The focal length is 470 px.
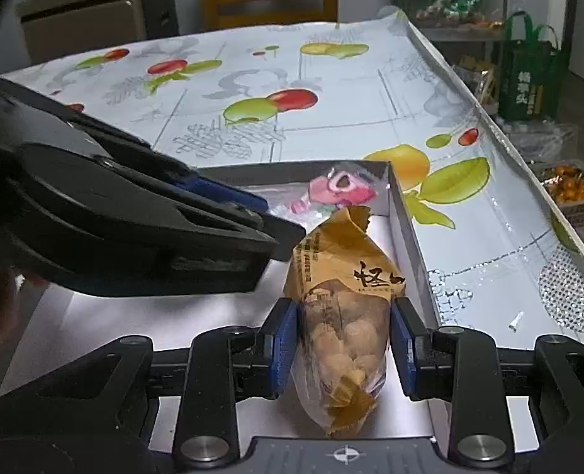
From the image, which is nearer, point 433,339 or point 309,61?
point 433,339

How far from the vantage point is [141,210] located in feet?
0.359

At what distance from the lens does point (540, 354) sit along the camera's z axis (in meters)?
0.082

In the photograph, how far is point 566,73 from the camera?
7.877ft

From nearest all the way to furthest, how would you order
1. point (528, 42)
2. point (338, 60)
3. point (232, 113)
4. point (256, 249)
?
point (256, 249) < point (232, 113) < point (338, 60) < point (528, 42)

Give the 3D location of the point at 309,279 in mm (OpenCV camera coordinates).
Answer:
(5, 13, 144)

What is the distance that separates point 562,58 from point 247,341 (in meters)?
1.655

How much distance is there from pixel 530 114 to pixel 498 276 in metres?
1.479

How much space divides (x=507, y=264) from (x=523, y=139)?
141.6 cm

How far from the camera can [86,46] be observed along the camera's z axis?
114.1cm

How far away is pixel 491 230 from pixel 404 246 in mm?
59

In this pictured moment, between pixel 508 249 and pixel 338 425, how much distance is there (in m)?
0.154

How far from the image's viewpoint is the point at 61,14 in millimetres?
1089

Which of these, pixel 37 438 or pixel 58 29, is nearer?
pixel 37 438

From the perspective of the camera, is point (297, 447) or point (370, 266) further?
point (370, 266)

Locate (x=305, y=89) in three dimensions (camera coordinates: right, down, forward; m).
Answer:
(0.012, -0.149, 0.461)

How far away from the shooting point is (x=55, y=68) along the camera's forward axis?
2.204 feet

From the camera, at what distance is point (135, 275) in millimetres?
108

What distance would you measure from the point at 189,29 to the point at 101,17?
42.6 cm

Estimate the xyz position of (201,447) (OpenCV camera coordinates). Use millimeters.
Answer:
(-13, 30, 61)

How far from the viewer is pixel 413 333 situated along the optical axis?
4.34 inches

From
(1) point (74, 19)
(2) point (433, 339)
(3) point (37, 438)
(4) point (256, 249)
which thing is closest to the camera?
(3) point (37, 438)

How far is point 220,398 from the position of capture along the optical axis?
73 mm
